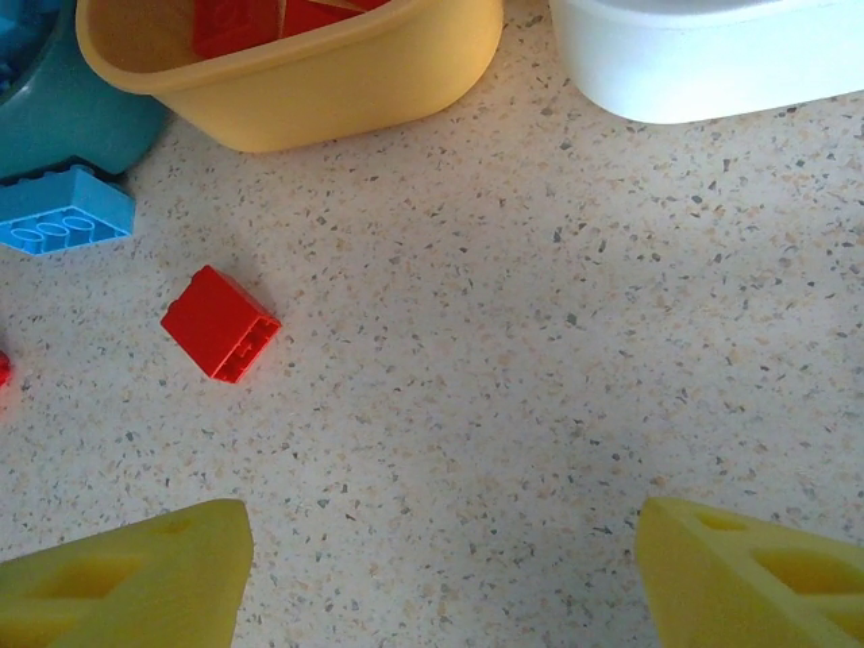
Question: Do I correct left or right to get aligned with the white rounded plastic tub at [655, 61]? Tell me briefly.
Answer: Hmm, right.

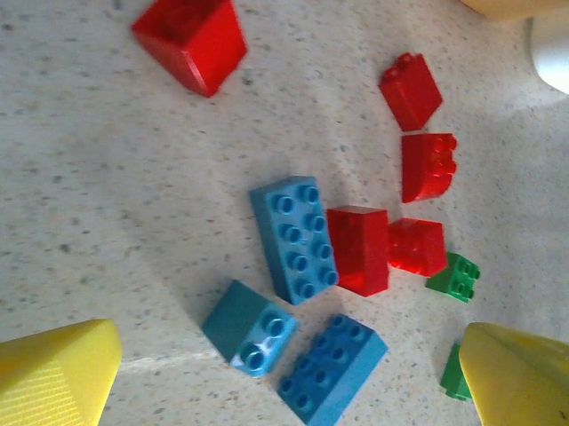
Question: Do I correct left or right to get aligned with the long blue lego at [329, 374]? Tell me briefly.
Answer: Hmm, right.

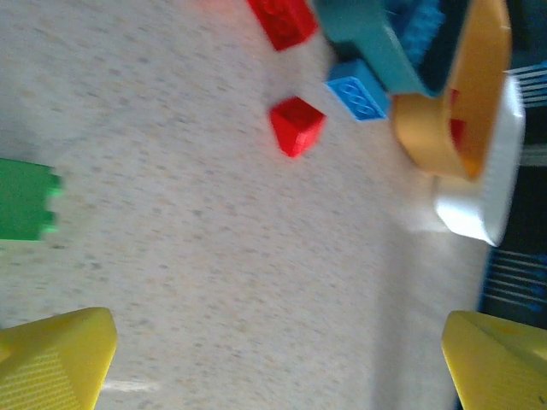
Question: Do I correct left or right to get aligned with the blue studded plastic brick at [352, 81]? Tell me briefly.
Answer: Hmm, right.

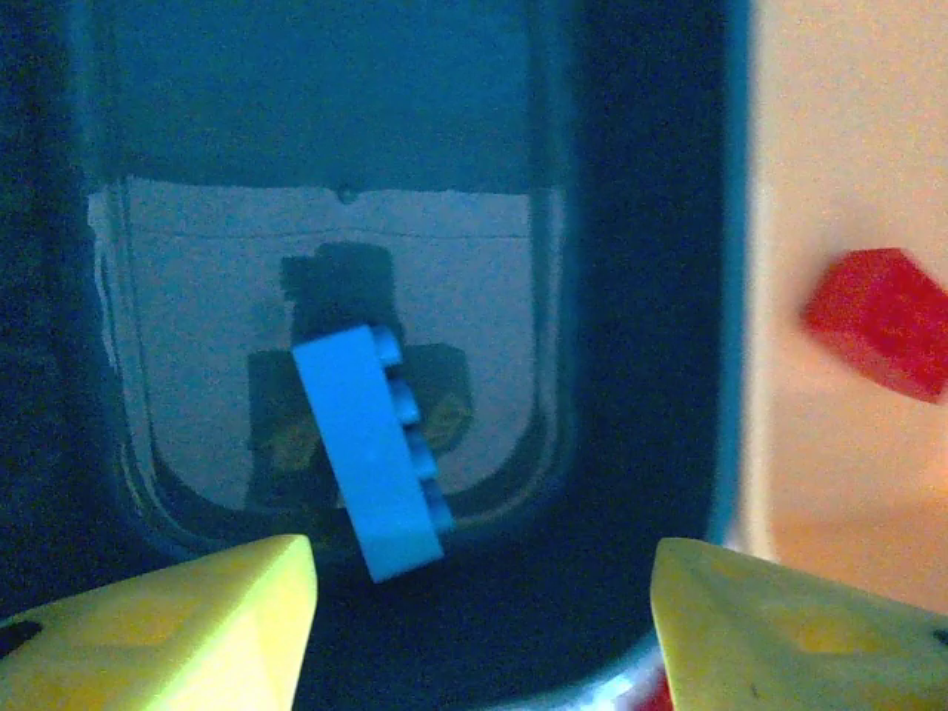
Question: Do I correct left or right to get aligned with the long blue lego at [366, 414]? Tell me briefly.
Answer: Hmm, left.

